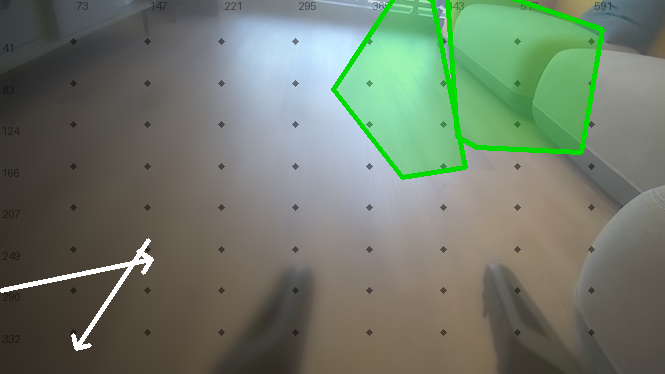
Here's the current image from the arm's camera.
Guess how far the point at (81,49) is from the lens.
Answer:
Around 2.08 metres.
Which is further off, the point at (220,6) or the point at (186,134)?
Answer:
The point at (220,6).
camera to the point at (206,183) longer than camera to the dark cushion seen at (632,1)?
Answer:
No.
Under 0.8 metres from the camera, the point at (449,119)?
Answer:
No.
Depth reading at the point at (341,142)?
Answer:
Around 1.43 metres.
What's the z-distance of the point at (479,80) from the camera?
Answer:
Around 2.14 metres.
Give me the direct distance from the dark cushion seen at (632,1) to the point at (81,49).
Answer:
Around 2.28 metres.
